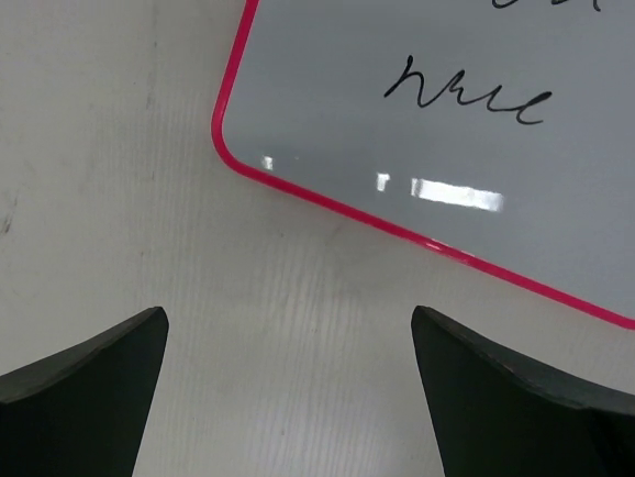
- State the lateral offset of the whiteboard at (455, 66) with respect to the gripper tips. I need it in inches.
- 3.3 inches to the right, more or less.
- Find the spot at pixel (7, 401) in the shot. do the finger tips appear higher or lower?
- The finger tips are higher in the shot.
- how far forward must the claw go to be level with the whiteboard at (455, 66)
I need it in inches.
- Around 5.4 inches to go.
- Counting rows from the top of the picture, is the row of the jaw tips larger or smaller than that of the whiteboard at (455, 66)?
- The row number is larger for the jaw tips.
